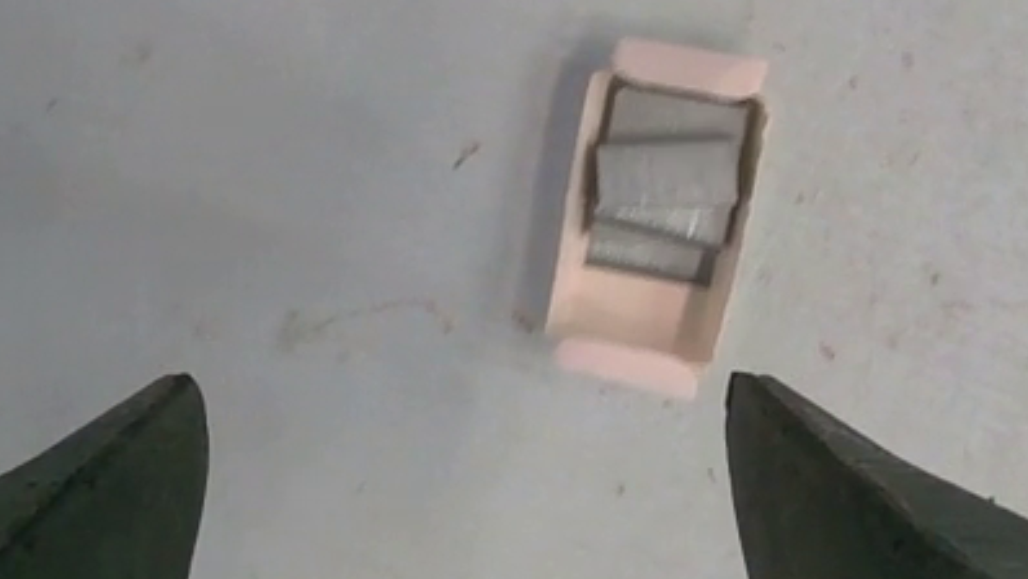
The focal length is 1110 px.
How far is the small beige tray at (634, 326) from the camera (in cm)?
22.8
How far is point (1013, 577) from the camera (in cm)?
7.9
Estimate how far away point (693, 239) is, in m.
0.220
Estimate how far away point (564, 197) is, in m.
0.232
